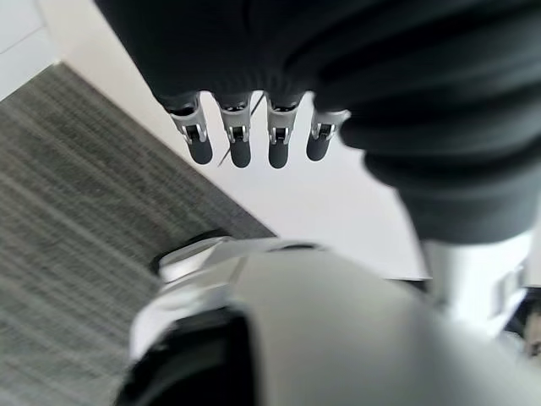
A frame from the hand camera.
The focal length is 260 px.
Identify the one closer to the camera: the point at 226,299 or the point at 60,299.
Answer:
point at 226,299
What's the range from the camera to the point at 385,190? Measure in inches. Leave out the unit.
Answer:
13.8
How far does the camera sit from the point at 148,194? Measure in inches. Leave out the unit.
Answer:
23.9
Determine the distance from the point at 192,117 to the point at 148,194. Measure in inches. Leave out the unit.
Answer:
21.5
